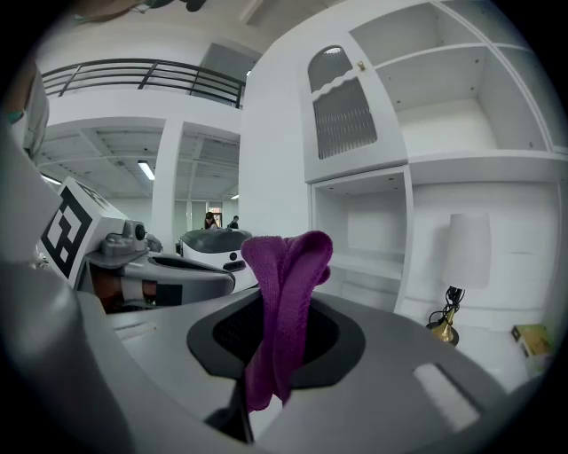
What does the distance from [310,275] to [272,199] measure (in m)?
0.980

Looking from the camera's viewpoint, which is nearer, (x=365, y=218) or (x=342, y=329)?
(x=342, y=329)

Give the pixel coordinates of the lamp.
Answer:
(457,267)

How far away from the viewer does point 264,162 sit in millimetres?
1128

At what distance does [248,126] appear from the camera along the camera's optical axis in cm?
143.3

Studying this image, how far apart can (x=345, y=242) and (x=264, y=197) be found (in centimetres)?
78.8

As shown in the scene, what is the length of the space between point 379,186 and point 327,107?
0.304m

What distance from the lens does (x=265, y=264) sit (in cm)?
9.3

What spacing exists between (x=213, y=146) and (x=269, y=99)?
1460 millimetres

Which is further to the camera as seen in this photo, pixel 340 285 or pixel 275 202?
pixel 275 202

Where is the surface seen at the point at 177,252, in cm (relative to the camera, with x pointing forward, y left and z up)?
(97.4, 91.3, -25.9)

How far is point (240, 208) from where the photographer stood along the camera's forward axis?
5.113ft

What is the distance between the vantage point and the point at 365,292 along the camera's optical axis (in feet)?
1.599

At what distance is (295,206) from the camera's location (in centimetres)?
84.1

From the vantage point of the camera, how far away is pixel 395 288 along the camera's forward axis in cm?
40.2

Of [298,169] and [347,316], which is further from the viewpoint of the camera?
[298,169]

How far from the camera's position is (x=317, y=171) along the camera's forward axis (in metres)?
0.391

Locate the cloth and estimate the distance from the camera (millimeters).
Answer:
(284, 302), 76 millimeters

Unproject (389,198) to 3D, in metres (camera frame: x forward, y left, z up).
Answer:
(0.429, -0.408, 0.093)
